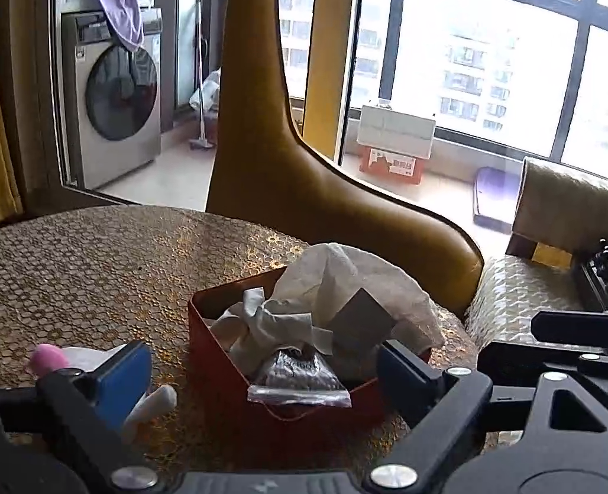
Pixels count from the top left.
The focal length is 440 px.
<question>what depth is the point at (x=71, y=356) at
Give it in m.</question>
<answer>0.29 m</answer>
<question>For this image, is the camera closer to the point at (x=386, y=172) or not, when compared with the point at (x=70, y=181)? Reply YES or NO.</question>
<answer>NO</answer>
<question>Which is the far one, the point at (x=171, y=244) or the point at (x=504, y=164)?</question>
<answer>the point at (x=504, y=164)</answer>
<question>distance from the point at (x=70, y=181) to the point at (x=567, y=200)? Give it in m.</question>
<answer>1.77 m</answer>
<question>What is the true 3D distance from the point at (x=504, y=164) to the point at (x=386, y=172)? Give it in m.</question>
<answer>0.70 m</answer>
